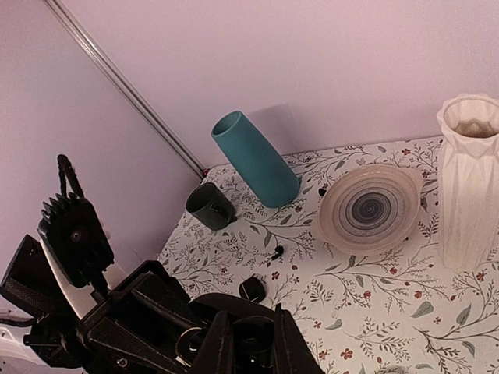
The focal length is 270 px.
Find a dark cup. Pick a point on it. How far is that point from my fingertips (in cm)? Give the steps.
Where the fingertips would meet: pixel (254, 321), depth: about 9.3 cm
Dark cup: pixel (207, 204), depth: about 57.9 cm
Ahead = object depth - fingertip depth = 57.9 - 9.3 = 48.6 cm
Right of the fingertips: about -9.7 cm
Down from the fingertips: about -1.0 cm
Total distance = sqrt(ahead^2 + right^2 + down^2) = sqrt(48.6^2 + (-9.7)^2 + (-1.0)^2) = 49.6 cm
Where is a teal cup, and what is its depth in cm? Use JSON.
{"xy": [257, 161], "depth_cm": 50.0}
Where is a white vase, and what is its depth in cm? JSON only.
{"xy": [468, 117], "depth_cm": 18.5}
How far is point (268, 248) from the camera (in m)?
0.518
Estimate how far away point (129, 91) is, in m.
0.710
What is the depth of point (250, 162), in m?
0.497
